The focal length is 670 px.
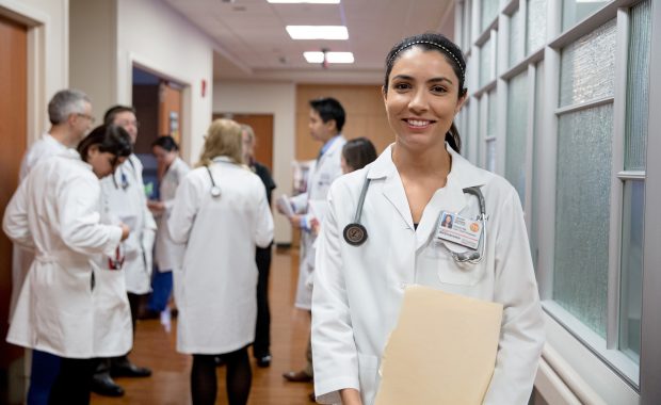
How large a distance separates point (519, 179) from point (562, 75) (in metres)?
0.86

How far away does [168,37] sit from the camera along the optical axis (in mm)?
6402

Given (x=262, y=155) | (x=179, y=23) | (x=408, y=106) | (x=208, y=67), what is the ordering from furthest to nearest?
(x=262, y=155) → (x=208, y=67) → (x=179, y=23) → (x=408, y=106)

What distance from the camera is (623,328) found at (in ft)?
5.60

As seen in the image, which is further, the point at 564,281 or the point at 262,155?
the point at 262,155

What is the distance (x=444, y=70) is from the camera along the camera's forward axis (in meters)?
1.41

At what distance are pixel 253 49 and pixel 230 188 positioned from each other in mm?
6081

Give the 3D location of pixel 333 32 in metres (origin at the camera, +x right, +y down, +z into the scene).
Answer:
(0.03, -1.93, 7.55)

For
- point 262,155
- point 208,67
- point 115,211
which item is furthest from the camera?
point 262,155

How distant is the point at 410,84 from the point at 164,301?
5022mm

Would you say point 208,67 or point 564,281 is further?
point 208,67

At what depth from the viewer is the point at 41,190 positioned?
9.40 ft

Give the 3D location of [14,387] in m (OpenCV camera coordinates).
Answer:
(-1.69, 0.99, 3.56)

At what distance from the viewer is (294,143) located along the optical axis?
1174cm

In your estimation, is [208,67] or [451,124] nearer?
[451,124]

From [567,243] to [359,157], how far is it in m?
1.31

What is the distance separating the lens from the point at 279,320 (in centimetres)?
597

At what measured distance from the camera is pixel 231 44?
8445 mm

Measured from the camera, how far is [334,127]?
4.20 metres

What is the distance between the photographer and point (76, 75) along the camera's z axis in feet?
16.9

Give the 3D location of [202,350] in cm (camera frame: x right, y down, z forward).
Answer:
(-61, 70, 314)

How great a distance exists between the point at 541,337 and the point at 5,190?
9.94 ft

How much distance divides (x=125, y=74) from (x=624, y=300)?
4.46 m
